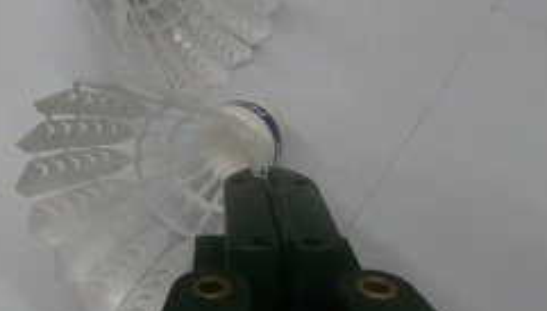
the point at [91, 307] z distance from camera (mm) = 138
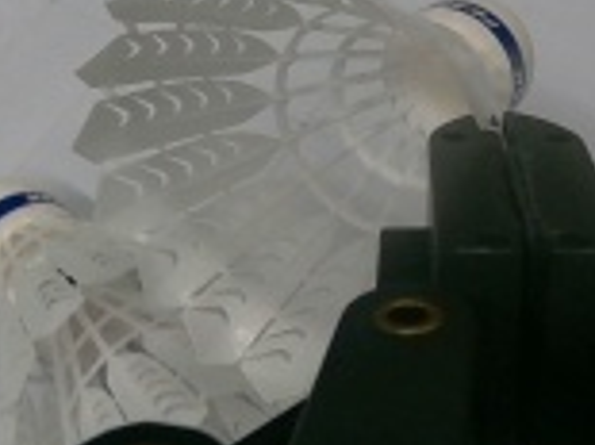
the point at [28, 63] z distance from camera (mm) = 250
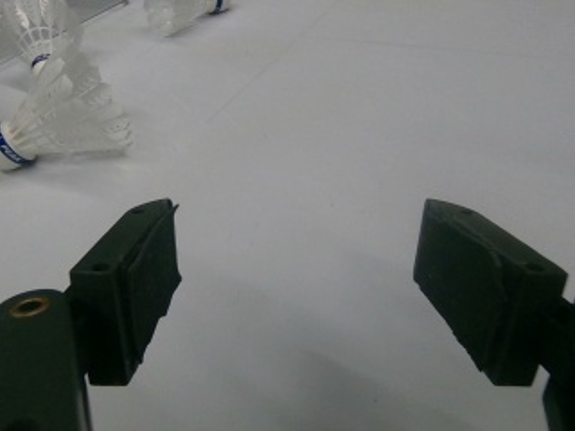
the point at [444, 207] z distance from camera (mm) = 96
